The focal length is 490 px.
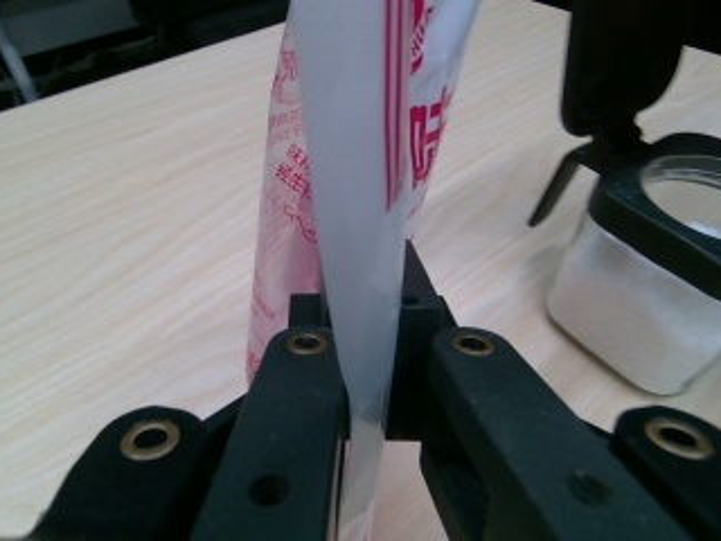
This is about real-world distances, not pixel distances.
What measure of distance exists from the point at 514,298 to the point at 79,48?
1.78 m

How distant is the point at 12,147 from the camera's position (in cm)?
35.1

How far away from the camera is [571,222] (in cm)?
30.4

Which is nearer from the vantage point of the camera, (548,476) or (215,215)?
(548,476)

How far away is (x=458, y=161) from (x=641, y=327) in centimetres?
18.0

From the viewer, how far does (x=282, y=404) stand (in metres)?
0.06

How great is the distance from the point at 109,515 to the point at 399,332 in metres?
0.05

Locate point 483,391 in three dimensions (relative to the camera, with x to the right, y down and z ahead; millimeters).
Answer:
(16, 16, 67)

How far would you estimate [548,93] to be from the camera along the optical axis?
42.0cm

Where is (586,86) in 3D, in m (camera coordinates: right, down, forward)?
(0.087, -0.071, 0.193)

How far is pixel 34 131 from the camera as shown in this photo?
36.6 cm

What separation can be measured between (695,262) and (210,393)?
0.644 ft

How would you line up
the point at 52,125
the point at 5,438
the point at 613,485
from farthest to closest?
1. the point at 52,125
2. the point at 5,438
3. the point at 613,485

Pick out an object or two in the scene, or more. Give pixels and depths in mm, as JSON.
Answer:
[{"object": "bag", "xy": [359, 170], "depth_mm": 55}]

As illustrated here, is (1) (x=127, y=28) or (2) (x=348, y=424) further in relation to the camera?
(1) (x=127, y=28)

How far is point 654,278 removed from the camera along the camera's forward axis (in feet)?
0.63

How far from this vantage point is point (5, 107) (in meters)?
1.42

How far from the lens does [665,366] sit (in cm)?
20.8
